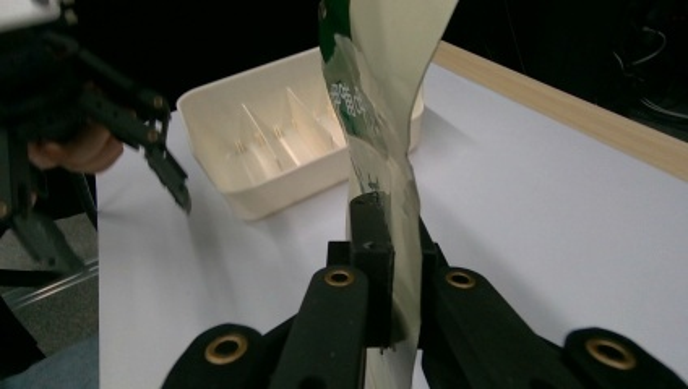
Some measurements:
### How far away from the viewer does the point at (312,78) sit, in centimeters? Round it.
43

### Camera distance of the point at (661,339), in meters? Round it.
0.22

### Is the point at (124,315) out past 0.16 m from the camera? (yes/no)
yes

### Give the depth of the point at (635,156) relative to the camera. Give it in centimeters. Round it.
34

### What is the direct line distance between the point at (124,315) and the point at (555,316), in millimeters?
342

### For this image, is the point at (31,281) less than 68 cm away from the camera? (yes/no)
no

